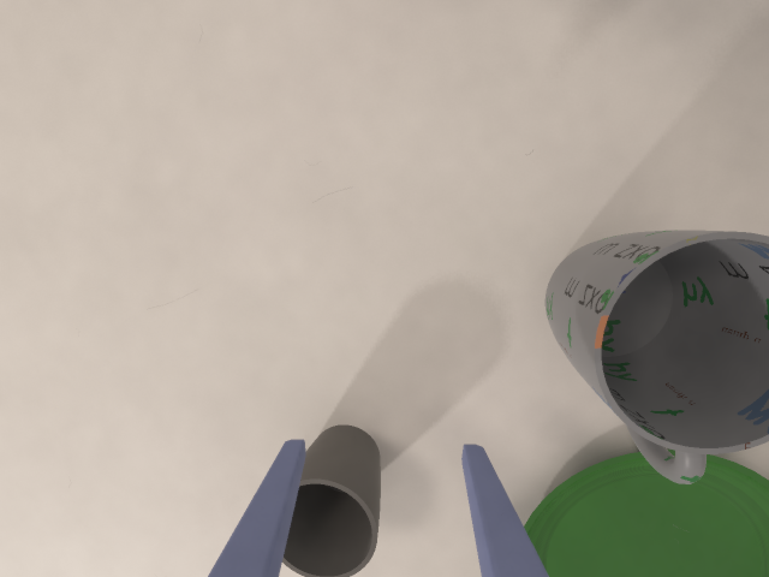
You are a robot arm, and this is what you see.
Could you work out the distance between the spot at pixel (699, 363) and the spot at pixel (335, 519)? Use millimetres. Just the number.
204
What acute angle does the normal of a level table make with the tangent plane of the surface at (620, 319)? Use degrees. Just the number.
90
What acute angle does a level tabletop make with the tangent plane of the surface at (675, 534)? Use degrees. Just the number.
0
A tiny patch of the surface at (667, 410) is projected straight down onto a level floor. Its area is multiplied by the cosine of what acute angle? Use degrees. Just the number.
88
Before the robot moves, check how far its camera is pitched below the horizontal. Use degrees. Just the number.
79
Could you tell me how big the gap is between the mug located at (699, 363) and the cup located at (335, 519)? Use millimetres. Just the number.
113
